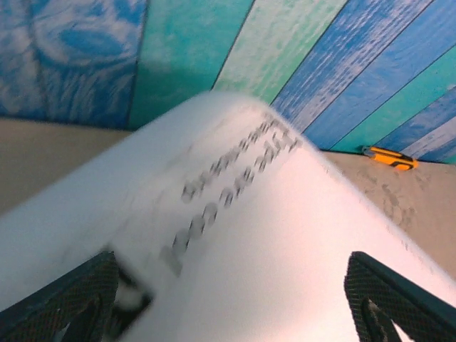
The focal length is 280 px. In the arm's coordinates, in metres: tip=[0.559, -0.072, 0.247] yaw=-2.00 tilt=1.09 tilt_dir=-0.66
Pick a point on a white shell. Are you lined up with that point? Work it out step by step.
White shell: pixel (235, 214)
Spot straight below the gripper: (209, 279)
Gap right in the picture ≈ 0.012 m
Gap up in the picture ≈ 0.030 m
Picture right, in the arm's axes = (cos(yaw), sin(yaw)) = (cos(-2.00), sin(-2.00)) = (-0.416, -0.909)
Picture up, in the arm's axes = (-sin(yaw), cos(yaw)) = (0.909, -0.416)
Move = gap right × picture right + gap up × picture up = 0.012 × (-0.416, -0.909) + 0.030 × (0.909, -0.416) = (0.022, -0.023) m
Goal = tip + move = (0.559, -0.072) + (0.022, -0.023) = (0.581, -0.095) m
Distance to move = √(0.022² + (-0.023)²) = 0.032 m
Lined up (within 0.02 m)? 0.032 ≥ 0.02, so no
